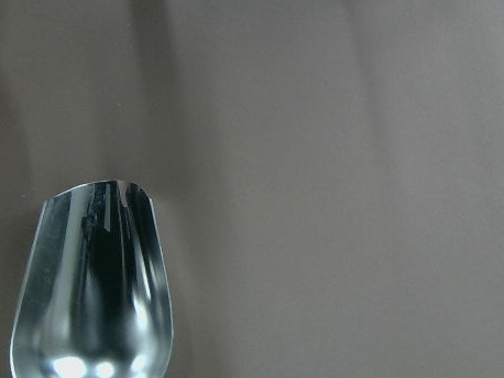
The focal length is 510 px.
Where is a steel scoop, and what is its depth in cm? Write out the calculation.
Pixel: (94, 328)
Opposite edges: (20, 296), (168, 296)
Span in pixels = 168 - 20 = 148 px
True span ≈ 9.1 cm
Distance = focal length · true span / span in pixels = 510 · 9.1 / 148 = 31.4 cm
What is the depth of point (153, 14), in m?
0.357
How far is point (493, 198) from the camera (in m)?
0.360
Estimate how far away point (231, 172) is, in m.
0.354
